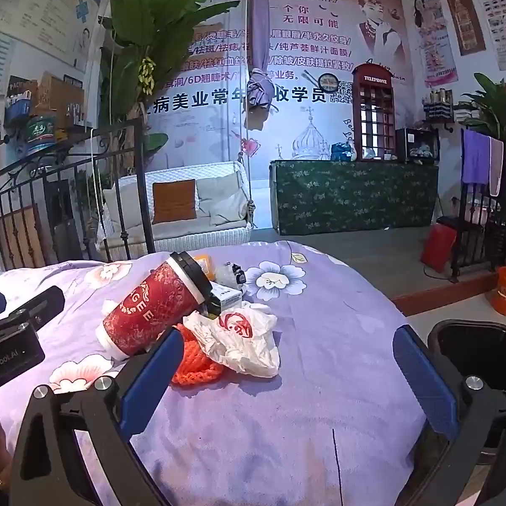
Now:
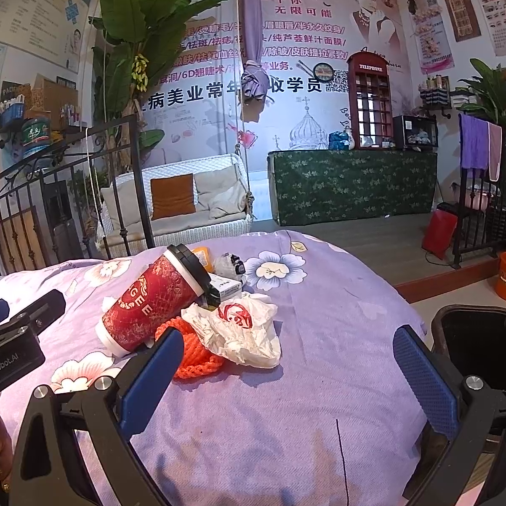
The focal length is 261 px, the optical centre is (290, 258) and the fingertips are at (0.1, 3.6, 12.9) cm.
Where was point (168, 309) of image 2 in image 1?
[169, 316]
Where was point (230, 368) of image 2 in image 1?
[229, 376]
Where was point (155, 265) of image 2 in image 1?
[157, 272]
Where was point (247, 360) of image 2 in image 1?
[247, 368]
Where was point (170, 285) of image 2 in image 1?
[172, 292]
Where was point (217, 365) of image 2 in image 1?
[216, 372]
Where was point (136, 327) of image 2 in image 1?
[136, 332]
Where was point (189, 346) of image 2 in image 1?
[190, 353]
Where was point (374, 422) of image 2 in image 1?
[370, 433]
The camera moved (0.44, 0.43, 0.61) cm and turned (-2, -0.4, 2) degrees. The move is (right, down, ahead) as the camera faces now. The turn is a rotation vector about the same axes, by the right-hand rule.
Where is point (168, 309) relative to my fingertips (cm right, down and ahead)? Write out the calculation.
Match in image 1: (169, 316)
Lens distortion: too large to triangulate
Depth ≈ 31.4 cm
Right of the camera ≈ -16.2 cm
Down from the camera ≈ 6.8 cm
Offset = (right, down, depth) - fingertips = (-16.2, 6.8, 31.4) - (0.1, 3.6, 12.9) = (-16.3, 3.2, 18.5) cm
Would closing now pinch that exact spot? no
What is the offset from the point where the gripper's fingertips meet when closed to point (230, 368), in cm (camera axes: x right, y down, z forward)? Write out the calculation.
Match in image 1: (229, 376)
Lens distortion: too large to triangulate
Depth ≈ 27.0 cm
Right of the camera ≈ -6.8 cm
Down from the camera ≈ 12.4 cm
Offset = (right, down, depth) - fingertips = (-6.8, 12.4, 27.0) - (0.1, 3.6, 12.9) = (-6.9, 8.8, 14.1) cm
Would closing now pinch that exact spot? no
